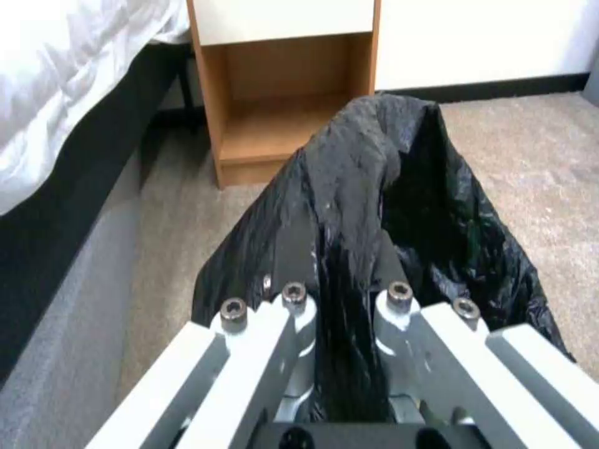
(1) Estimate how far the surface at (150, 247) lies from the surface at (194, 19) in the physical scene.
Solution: Approximately 378 mm.
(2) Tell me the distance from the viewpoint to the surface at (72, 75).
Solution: The depth is 317 mm.
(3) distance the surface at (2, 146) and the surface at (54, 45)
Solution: I'd say 100 mm.
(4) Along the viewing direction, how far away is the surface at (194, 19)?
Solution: Estimated at 619 mm.
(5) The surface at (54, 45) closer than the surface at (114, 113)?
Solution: Yes.
